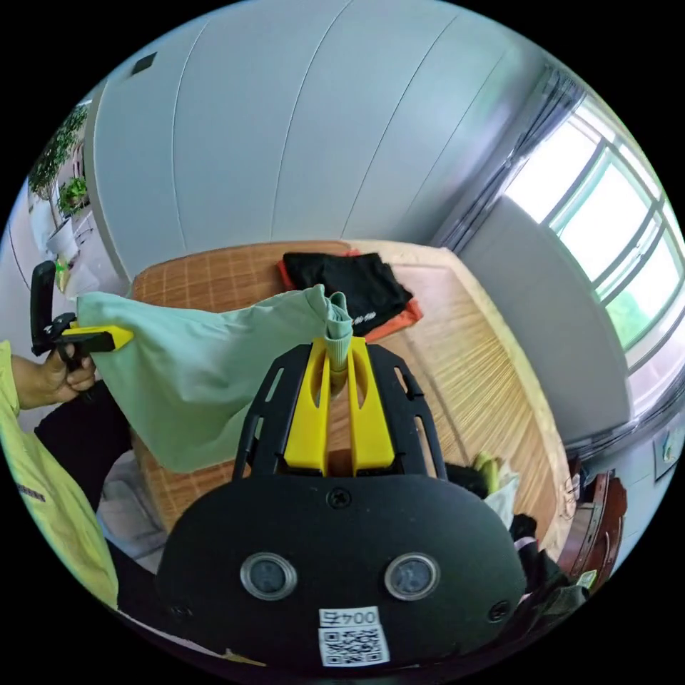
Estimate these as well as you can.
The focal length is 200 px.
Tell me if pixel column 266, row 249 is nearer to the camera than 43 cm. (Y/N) N
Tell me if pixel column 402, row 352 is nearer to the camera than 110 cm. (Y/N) Y
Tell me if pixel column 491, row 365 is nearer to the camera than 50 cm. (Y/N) N
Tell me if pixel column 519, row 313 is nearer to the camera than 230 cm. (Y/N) Y
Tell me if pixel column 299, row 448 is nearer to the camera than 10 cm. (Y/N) Y
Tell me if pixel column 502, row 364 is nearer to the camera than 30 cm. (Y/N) N
